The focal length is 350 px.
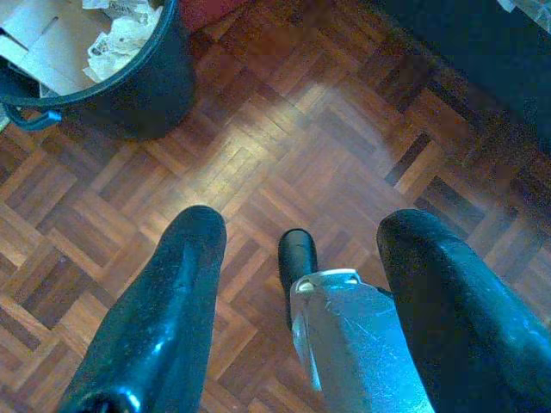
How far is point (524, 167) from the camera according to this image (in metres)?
0.67

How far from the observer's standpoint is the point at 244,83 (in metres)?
0.67

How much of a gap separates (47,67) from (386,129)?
56.4cm

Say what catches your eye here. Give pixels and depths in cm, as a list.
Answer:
- parquet floor (284, 155): 66.0 cm

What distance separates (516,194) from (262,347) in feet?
1.85

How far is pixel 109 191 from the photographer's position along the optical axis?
65.4cm

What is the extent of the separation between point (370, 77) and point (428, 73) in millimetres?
114

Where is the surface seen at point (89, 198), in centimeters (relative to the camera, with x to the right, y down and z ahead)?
(-35.6, -1.7, 65.4)

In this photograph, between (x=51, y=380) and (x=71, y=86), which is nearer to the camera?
(x=71, y=86)

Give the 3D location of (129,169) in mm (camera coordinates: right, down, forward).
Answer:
(-280, -70, 656)

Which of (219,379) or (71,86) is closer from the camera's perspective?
(71,86)

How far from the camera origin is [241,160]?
658mm

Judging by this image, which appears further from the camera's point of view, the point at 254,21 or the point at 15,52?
the point at 254,21

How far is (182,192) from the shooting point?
25.73 inches

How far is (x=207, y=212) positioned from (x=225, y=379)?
0.63 m

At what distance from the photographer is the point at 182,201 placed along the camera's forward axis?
0.65 metres

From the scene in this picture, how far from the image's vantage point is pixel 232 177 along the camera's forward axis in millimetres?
656

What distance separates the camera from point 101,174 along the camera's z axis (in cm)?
65.7
